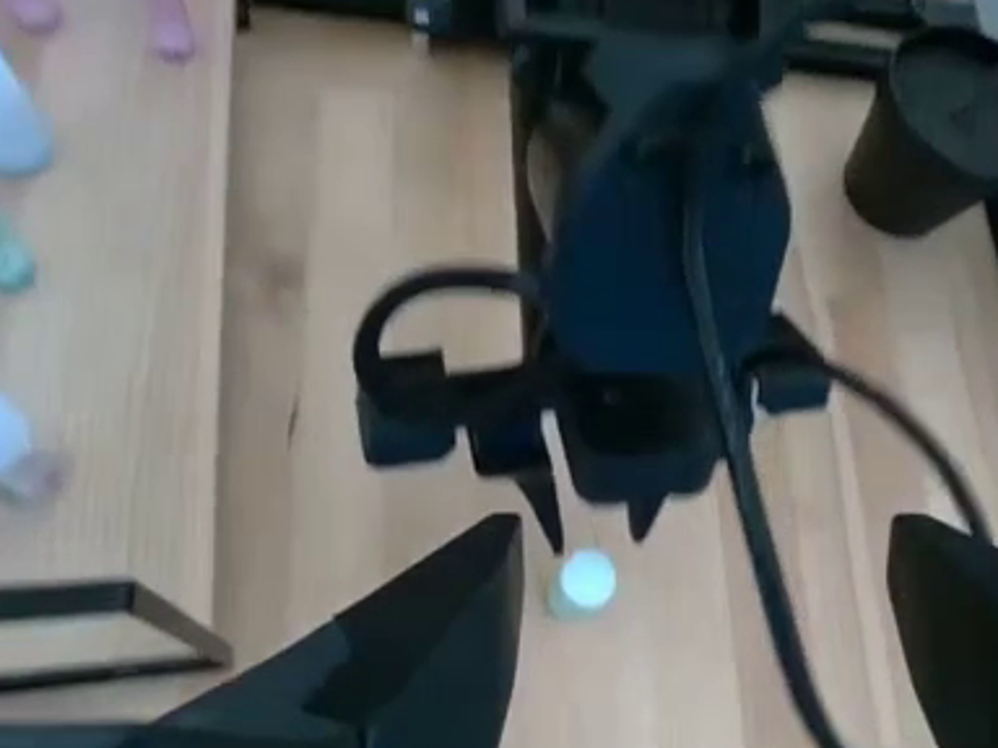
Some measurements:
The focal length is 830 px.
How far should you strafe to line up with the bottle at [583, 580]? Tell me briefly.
Looks like 29 mm to the left.
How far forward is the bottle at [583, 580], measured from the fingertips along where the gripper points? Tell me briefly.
253 mm ahead.
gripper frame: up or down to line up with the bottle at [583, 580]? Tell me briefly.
It's down in the gripper's frame.
